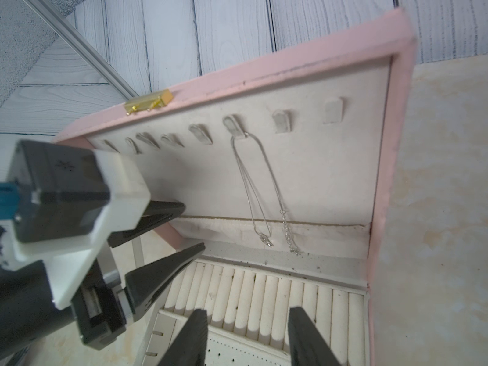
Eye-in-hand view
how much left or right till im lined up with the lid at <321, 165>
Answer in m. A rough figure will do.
right 0.04 m
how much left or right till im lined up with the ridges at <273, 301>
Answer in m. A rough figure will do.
right 0.03 m
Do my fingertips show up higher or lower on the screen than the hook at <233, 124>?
lower
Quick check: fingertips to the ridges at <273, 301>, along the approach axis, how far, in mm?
approximately 80 mm
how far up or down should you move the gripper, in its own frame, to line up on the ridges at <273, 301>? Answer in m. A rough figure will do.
down 0.10 m
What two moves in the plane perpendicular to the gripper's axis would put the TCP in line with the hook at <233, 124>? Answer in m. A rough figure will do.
left 0.01 m, up 0.07 m
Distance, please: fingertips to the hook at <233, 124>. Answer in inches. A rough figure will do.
approximately 4 in
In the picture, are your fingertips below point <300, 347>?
no
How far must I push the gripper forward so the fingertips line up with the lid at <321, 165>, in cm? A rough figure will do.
approximately 5 cm
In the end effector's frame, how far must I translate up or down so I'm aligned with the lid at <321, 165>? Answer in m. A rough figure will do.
up 0.05 m
